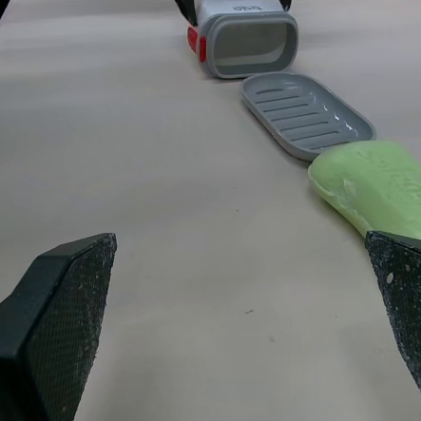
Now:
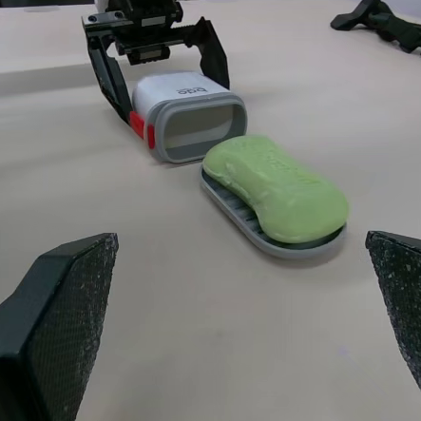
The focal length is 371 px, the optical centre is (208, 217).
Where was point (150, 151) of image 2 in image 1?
[201, 64]
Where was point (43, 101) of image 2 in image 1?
[108, 22]
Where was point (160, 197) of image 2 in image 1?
[204, 109]
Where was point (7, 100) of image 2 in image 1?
[75, 20]
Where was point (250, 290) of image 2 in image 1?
[275, 191]
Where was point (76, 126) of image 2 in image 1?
[135, 45]
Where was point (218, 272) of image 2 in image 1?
[247, 173]
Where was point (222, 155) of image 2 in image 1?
moved
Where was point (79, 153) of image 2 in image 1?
[135, 67]
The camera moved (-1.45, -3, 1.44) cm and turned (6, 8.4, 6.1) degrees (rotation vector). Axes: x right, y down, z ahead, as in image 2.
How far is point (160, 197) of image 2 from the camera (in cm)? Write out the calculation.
In image 1: (204, 109)
Lens distortion: small
Corrected for the turn = (204, 109) rotated by (-6, -8.4, -6.1) degrees = (141, 153)
Shift in y = 153 - 197 = -44 px
Pixels from centre = 153 - 217 = -64 px
Depth = (focal length * move down - pixels from centre * move ahead) / shift = (371 * (-3) - (-64) * 1.44) / (-44) = (-1113 - (-92.16)) / (-44) = -1020.84 / (-44) = 23.2 cm
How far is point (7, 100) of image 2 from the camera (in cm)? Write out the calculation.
In image 1: (75, 20)
Lens distortion: small
Corrected for the turn = (75, 20) rotated by (-6, -8.4, -6.1) degrees = (-1, 74)
Shift in y = 74 - 100 = -26 px
Pixels from centre = 74 - 217 = -143 px
Depth = (focal length * move down - pixels from centre * move ahead) / shift = (371 * (-3) - (-143) * 1.44) / (-26) = (-1113 - (-205.92)) / (-26) = -907.08 / (-26) = 34.9 cm
